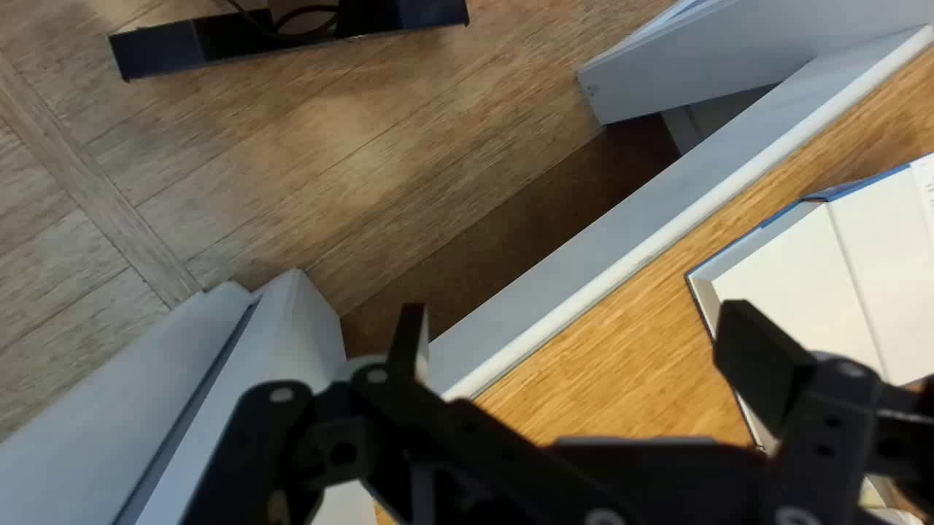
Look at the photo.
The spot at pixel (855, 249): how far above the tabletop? Approximately 3.5 centimetres
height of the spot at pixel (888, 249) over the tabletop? Approximately 4.6 centimetres
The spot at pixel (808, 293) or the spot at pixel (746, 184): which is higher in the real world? The spot at pixel (808, 293)
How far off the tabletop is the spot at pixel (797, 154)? Approximately 0.0 centimetres
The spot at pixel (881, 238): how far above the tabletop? Approximately 4.6 centimetres
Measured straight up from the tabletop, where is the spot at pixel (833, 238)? Approximately 3.0 centimetres
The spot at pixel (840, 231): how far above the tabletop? Approximately 3.4 centimetres
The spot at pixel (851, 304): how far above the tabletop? Approximately 2.6 centimetres
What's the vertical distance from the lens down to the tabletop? Approximately 45.1 centimetres
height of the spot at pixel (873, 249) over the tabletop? Approximately 4.2 centimetres
